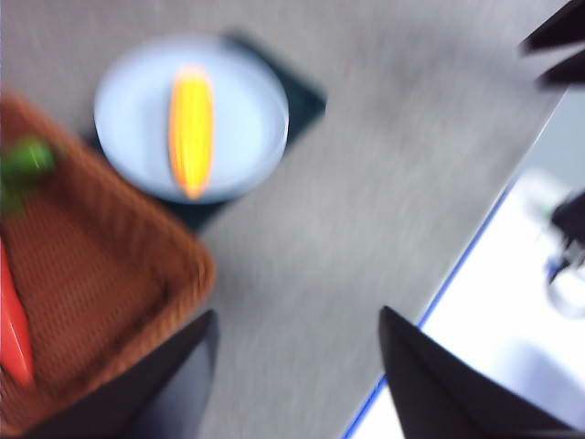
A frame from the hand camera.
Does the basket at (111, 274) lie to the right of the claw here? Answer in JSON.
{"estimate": false}

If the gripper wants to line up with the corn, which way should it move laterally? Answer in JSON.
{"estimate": "left"}

